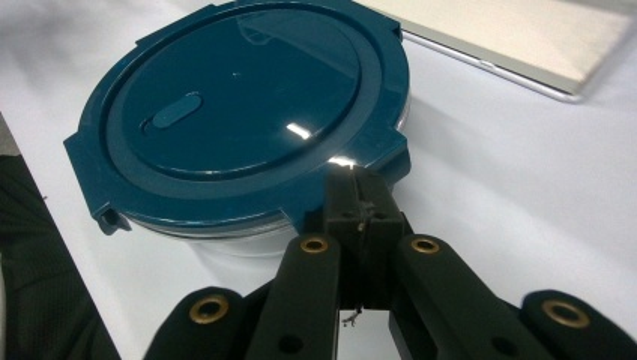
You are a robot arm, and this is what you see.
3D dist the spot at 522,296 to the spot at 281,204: 12.0 centimeters
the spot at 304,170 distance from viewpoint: 9.8 centimeters
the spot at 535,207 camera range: 16.4 centimeters
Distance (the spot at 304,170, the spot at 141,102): 9.1 centimeters
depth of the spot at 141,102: 14.3 centimeters
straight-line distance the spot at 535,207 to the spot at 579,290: 4.1 centimeters
